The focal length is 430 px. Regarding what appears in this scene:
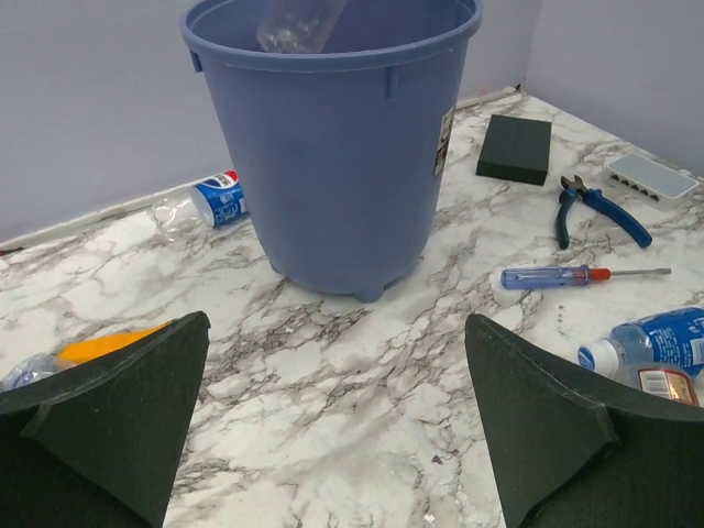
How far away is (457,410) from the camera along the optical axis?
0.392 metres

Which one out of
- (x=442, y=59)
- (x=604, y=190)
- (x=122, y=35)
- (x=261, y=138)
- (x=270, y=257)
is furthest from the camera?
(x=604, y=190)

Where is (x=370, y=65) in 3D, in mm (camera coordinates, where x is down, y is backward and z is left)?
(-129, -271, -9)

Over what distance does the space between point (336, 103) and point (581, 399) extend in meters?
0.261

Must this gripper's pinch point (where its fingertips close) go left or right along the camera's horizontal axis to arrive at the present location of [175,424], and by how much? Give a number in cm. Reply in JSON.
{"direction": "left", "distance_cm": 4.4}

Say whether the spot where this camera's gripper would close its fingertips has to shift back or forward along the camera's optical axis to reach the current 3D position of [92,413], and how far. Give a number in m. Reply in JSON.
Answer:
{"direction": "back", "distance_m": 0.065}

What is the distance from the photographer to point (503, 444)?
0.370 feet

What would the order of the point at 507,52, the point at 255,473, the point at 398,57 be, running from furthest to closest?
the point at 507,52
the point at 255,473
the point at 398,57

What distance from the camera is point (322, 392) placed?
0.409 m

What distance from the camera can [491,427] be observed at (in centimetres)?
12.2

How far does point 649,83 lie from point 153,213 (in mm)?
777

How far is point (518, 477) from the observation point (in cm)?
10.2

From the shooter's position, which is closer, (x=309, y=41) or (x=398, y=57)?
(x=398, y=57)

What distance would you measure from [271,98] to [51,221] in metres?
0.493

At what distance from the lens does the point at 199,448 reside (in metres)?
0.374

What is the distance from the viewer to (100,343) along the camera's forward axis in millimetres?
433

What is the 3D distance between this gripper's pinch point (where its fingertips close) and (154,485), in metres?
0.070

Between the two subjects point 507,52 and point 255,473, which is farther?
point 507,52

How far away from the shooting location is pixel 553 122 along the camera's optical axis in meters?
0.768

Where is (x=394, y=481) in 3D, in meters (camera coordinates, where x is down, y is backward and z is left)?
(0.173, -0.351, -0.032)

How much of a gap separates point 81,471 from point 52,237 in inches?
25.00

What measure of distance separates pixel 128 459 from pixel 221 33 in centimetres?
39.8

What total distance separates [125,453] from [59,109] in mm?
592

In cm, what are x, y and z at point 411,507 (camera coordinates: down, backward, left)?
(18.7, -33.7, -4.4)

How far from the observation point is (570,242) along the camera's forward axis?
0.545m

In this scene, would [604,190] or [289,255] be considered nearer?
[289,255]

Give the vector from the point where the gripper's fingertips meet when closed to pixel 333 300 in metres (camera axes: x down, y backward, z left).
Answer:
(0.017, -0.339, 0.018)
